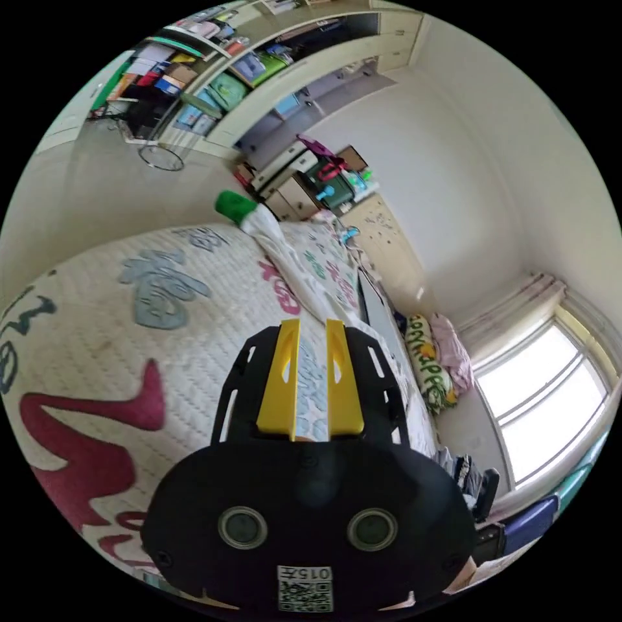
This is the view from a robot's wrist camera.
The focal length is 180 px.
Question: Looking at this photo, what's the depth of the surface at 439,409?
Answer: 1855 mm

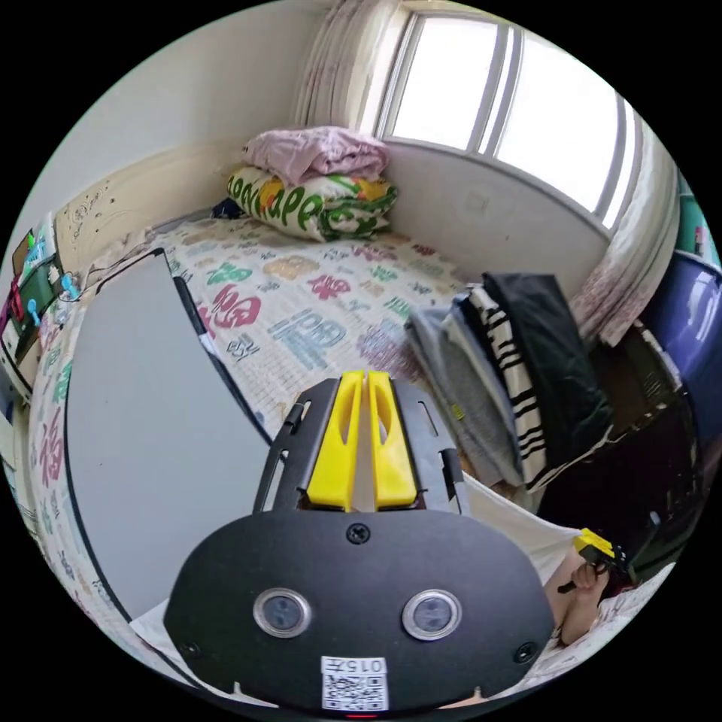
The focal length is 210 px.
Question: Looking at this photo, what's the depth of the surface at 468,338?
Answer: 496 mm

